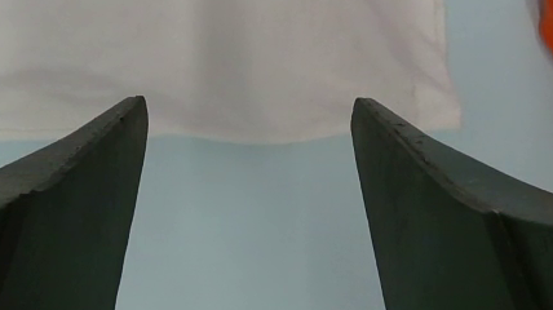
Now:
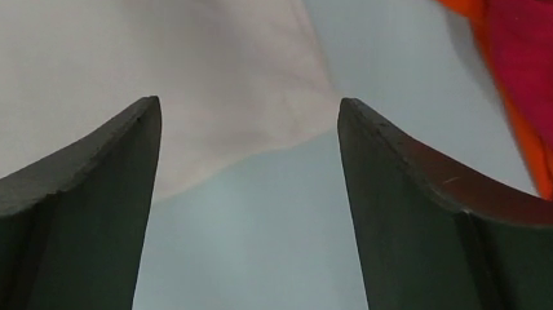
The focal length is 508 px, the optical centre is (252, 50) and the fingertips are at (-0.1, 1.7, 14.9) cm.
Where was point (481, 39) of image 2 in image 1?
out of view
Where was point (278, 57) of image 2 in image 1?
[414, 58]
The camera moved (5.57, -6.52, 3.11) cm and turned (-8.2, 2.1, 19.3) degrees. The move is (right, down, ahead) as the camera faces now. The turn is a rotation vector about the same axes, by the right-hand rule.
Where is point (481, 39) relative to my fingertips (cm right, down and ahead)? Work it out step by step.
In image 1: out of view, so can't triangulate
Depth ≈ 26.0 cm
Right of the camera = (x - centre x) · depth / focal length = (481 - 252) · 26.0 / 508 = 11.7 cm
Down from the camera = (y - centre y) · depth / focal length = (39 - 50) · 26.0 / 508 = -0.6 cm
Offset = (right, down, depth) - fingertips = (11.7, -0.6, 26.0) - (-0.1, 1.7, 14.9) = (11.8, -2.3, 11.1) cm
Between the fingers? no
